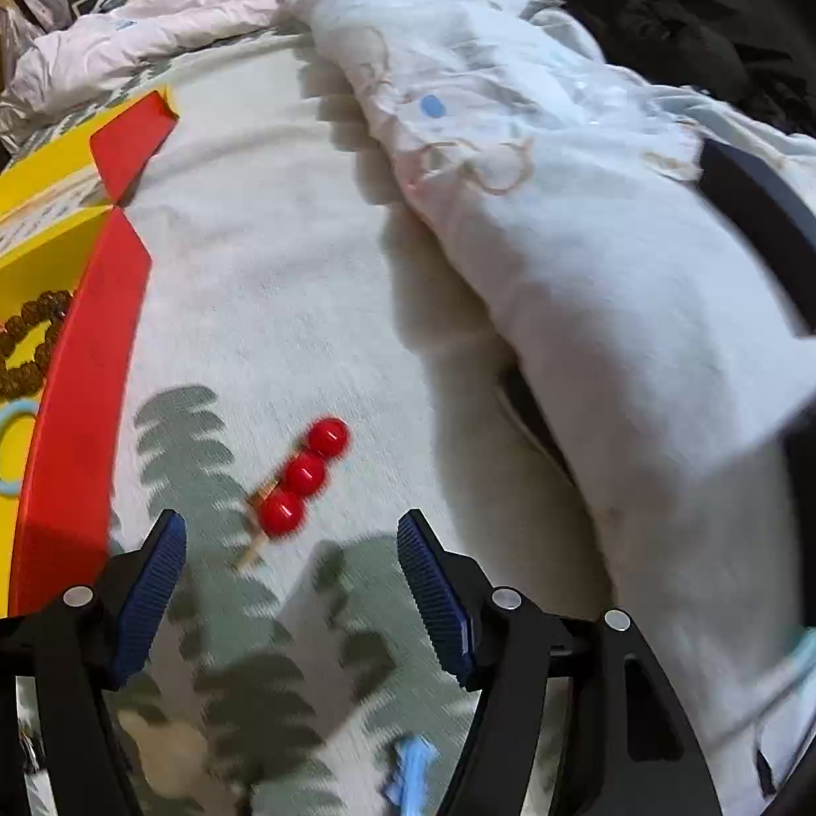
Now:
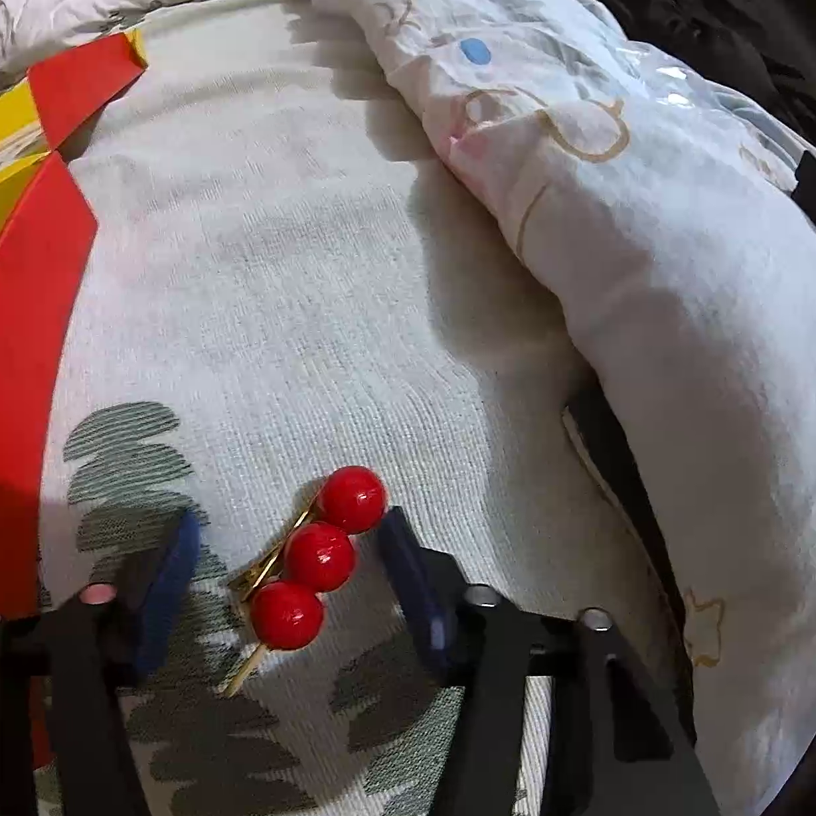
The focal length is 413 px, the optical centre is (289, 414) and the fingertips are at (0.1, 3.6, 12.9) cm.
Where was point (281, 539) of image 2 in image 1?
[280, 467]
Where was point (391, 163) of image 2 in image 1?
[370, 206]
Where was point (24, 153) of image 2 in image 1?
[87, 202]
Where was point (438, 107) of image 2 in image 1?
[402, 159]
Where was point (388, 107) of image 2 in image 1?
[370, 156]
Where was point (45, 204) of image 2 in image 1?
[115, 248]
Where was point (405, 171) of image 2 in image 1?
[379, 213]
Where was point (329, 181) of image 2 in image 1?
[324, 223]
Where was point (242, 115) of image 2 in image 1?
[259, 168]
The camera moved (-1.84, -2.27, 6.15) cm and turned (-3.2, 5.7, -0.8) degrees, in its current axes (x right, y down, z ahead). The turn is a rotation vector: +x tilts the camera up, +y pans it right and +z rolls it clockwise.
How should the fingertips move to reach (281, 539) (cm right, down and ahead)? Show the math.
Match in image 1: (280, 467)
Lens distortion: small
With the camera's turn undone = (280, 467) rotated by (3.2, -5.7, 0.8) degrees = (238, 444)
Parallax in y = 444 - 539 = -95 px
Pixels from centre = 444 - 414 = 30 px
Depth = (focal length · move down - pixels from centre · move ahead) / parallax = (413 · (-2.27) - 30 · 6.15) / (-95) = (-937.51 - 184.5) / (-95) = -1122.01 / (-95) = 11.8 cm
Right of the camera = (x - centre x) · depth / focal length = (281 - 289) · 11.8 / 413 = -0.2 cm
Down from the camera = (y - centre y) · depth / focal length = (539 - 414) · 11.8 / 413 = 3.6 cm
From the fingertips = (right, down, depth) - fingertips = (-0.2, 3.6, 11.8) - (0.1, 3.6, 12.9) = (-0.3, 0.0, -1.1) cm
Would closing now pinch that exact spot? yes
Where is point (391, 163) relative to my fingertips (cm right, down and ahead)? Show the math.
Match in image 1: (370, 206)
Lens distortion: too large to triangulate
Estimated depth ≈ 16.4 cm
Right of the camera ≈ 4.8 cm
Down from the camera ≈ -11.8 cm
From the fingertips = (right, down, depth) - fingertips = (4.8, -11.8, 16.4) - (0.1, 3.6, 12.9) = (4.7, -15.4, 3.5) cm
Would closing now pinch that exact spot? no
